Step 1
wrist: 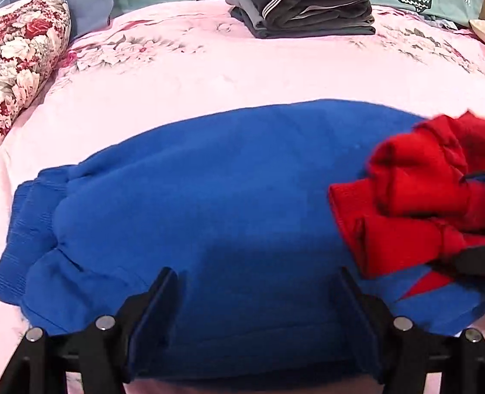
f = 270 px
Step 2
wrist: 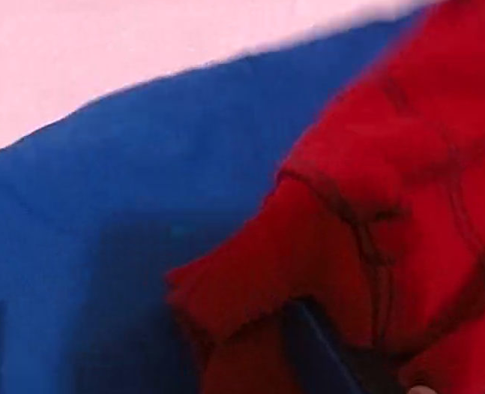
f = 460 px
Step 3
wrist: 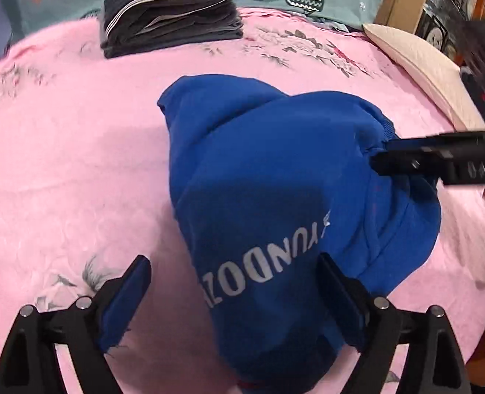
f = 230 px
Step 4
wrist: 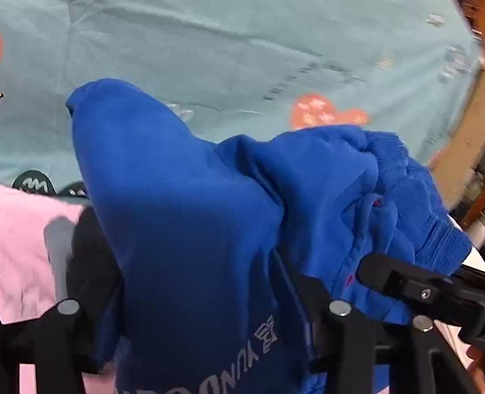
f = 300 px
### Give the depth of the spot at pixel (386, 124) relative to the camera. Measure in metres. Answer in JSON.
{"estimate_m": 0.586}

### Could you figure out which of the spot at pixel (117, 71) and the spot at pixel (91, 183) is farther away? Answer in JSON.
{"estimate": "spot at pixel (117, 71)"}

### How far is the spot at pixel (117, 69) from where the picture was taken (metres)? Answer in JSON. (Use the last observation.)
{"estimate_m": 0.321}

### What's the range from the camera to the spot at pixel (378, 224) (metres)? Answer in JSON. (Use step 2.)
{"estimate_m": 0.116}

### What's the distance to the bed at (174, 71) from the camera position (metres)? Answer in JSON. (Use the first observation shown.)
{"estimate_m": 0.323}

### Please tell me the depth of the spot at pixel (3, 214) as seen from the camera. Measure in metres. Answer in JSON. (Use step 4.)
{"estimate_m": 0.306}

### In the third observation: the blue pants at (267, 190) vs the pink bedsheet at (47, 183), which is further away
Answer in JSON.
{"estimate": "pink bedsheet"}

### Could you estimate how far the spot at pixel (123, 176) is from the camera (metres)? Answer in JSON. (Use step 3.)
{"estimate_m": 0.156}

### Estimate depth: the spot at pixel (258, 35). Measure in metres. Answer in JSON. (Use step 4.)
{"estimate_m": 0.363}

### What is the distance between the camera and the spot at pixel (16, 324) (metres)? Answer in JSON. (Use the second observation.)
{"estimate_m": 0.113}

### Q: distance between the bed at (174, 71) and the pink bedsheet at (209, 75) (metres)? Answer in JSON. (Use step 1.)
{"estimate_m": 0.057}

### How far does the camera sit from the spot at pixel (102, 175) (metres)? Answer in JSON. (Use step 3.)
{"estimate_m": 0.154}

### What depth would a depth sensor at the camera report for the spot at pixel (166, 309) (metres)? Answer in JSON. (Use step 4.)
{"estimate_m": 0.089}

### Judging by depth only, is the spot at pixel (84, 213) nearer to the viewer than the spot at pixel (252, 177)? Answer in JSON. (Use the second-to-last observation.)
{"estimate": false}

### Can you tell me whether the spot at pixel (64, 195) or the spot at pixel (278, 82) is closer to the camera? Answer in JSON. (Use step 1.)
{"estimate": "spot at pixel (64, 195)"}

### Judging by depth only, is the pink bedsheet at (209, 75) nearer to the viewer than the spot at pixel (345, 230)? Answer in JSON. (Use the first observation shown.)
{"estimate": false}

